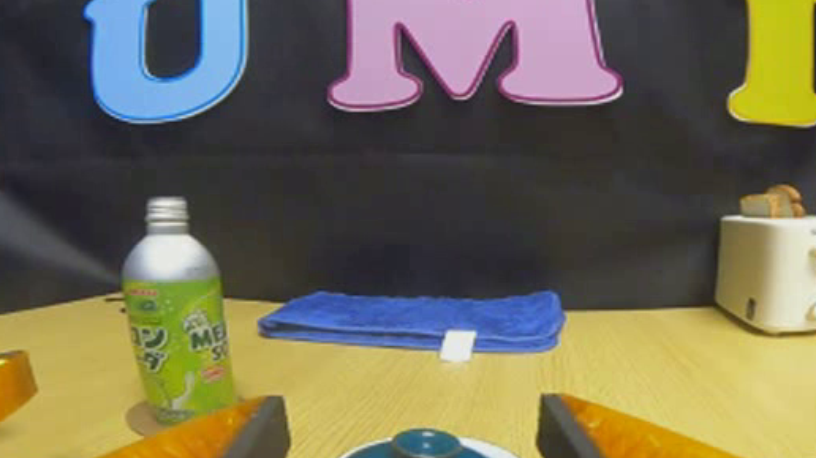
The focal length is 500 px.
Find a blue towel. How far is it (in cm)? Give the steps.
Pixel: (350, 319)
Endpoints: (260, 323), (563, 321)
Apparent size = √((563 - 260)² + (323 - 321)²) = 303 px
Physical size ≈ 37.5 cm
Depth = focal length × physical size / apparent size = 500 × 37.5 / 303 = 61.9 cm
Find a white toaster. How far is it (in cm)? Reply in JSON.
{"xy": [785, 256], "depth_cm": 44.3}
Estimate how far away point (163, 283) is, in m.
0.258
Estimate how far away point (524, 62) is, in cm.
59.8
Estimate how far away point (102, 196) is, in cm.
66.0
